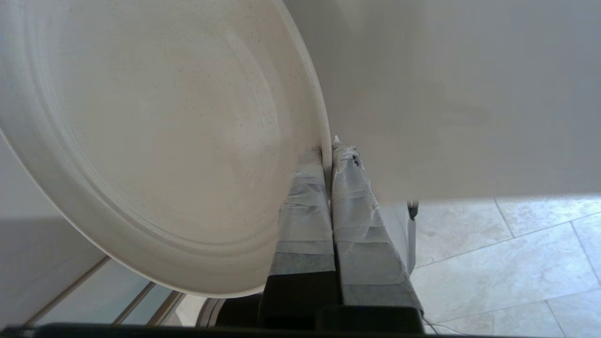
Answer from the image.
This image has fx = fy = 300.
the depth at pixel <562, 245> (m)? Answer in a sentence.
In camera coordinates, pixel <562, 245> has a depth of 1.122 m.

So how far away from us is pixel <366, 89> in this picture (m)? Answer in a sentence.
The distance from the camera to pixel <366, 89> is 0.163 m.

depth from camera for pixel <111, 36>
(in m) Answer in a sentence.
The distance from the camera to pixel <111, 36> is 0.170 m.

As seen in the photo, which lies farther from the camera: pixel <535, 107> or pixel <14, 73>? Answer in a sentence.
Of the pair pixel <535, 107> and pixel <14, 73>, the one farther out is pixel <14, 73>.

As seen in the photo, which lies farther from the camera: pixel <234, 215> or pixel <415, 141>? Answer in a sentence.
Between pixel <234, 215> and pixel <415, 141>, the one lying at greater depth is pixel <234, 215>.

